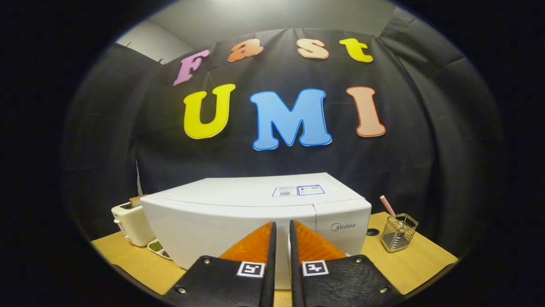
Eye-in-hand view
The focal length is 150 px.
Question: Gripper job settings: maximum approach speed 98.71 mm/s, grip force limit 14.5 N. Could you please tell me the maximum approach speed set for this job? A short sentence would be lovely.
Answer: The maximum approach speed is 98.71 mm/s.

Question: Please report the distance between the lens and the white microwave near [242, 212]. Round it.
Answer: 17 centimetres

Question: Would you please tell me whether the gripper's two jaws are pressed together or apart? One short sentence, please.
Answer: The gripper's two jaws are slightly apart.

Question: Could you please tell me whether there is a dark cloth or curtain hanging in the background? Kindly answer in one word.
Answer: Yes

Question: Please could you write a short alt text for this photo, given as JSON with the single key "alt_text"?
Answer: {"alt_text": "Wide-angle view from a gripper with orange-and-black jaws facing a large white appliance on a table, with colourful letters on a black backdrop."}

